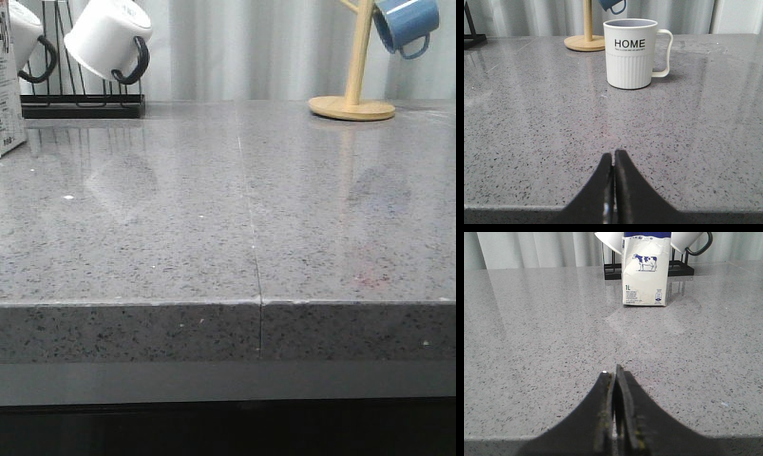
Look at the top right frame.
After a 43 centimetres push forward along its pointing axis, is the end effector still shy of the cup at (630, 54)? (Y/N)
N

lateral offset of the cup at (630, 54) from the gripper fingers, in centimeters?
right 2.5

